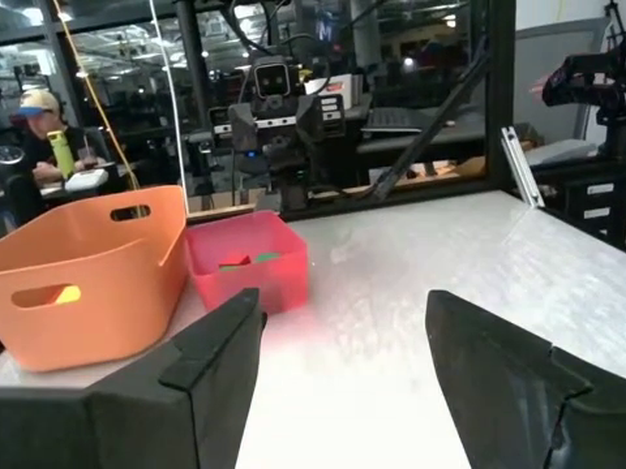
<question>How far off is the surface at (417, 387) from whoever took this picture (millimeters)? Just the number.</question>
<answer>334</answer>
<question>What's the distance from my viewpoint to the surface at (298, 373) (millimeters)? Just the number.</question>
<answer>370</answer>
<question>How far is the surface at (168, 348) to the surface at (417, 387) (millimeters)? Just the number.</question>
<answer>300</answer>
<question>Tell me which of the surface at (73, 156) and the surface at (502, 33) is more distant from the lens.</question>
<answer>surface at (73, 156)</answer>
